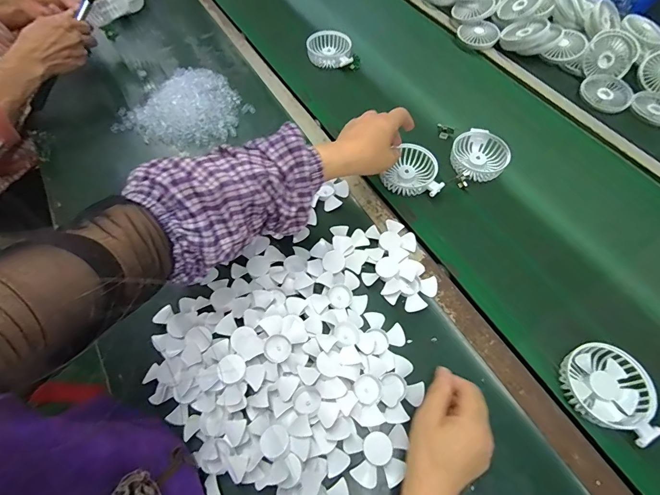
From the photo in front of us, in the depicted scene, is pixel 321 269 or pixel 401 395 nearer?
pixel 401 395

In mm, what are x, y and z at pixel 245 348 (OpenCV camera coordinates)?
(-101, 120, 418)

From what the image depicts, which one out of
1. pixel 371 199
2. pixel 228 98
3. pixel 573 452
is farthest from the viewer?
pixel 228 98

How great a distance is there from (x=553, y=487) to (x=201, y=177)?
0.481 m

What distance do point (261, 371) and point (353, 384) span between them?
0.354 ft

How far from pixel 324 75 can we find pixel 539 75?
0.472 metres

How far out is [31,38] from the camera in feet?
1.936

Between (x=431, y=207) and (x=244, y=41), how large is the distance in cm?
59.0

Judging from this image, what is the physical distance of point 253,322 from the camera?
439 mm

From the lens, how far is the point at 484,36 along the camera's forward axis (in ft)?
2.605

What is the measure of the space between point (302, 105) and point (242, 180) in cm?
39.4

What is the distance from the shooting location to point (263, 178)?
359mm

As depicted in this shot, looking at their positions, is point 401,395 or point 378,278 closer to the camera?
point 401,395

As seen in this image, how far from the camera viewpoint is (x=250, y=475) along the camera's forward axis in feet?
1.222

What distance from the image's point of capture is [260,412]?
39.8cm

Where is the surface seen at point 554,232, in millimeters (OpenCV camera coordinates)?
(344, -22, 539)

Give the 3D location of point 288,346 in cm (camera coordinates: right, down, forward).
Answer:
(-4.9, 11.8, 42.0)

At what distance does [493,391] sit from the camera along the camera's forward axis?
0.420 metres

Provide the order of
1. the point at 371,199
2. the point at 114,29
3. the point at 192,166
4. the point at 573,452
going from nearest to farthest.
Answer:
the point at 192,166, the point at 573,452, the point at 371,199, the point at 114,29

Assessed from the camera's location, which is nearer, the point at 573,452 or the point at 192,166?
the point at 192,166

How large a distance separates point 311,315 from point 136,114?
0.520 meters

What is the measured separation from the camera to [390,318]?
18.30 inches

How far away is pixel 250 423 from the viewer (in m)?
0.392
